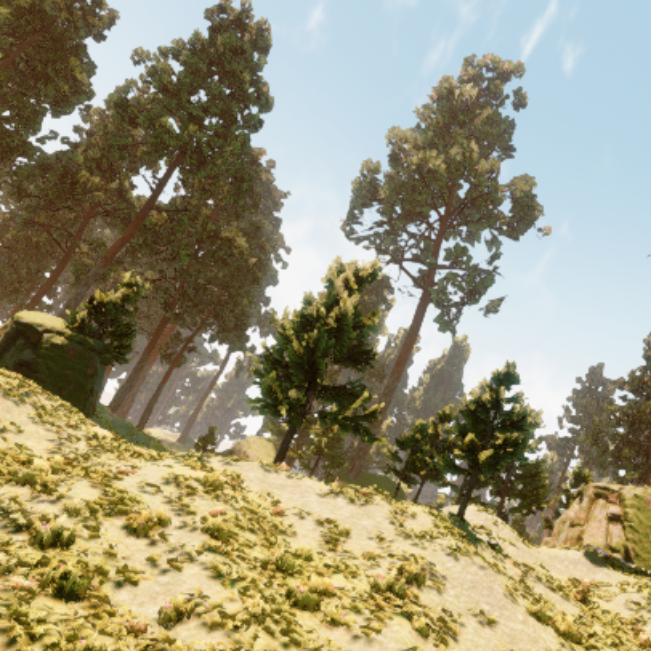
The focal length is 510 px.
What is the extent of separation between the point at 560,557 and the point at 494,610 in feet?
35.2

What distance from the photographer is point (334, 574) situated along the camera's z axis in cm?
1114

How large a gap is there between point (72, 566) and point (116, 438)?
8.11 meters

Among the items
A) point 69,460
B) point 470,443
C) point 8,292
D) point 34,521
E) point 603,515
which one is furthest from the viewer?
point 8,292

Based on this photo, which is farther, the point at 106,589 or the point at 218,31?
the point at 218,31

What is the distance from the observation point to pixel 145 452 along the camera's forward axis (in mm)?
16127

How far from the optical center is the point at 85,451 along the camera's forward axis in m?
15.0

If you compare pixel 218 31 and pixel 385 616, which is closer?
pixel 385 616

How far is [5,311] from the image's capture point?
238ft

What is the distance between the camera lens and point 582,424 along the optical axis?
6931cm

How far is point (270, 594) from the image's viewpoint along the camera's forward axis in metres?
9.19

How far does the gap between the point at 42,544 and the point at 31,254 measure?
2039 inches

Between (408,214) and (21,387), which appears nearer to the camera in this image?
(21,387)

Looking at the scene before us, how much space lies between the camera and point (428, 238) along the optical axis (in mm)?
59904

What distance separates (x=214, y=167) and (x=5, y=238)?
3259 centimetres

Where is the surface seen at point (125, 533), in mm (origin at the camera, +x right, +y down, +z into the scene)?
(-3937, 4216, 10612)

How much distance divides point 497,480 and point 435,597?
22254mm

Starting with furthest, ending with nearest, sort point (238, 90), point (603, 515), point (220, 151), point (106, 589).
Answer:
point (238, 90), point (220, 151), point (603, 515), point (106, 589)

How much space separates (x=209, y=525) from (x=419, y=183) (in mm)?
53341

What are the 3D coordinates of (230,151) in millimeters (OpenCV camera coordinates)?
(-5899, -11205, 35584)

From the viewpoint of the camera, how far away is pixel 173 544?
34.5 ft

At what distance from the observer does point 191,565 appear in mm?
9739

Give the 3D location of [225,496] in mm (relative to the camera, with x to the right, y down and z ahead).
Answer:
(-2504, 4454, 13387)
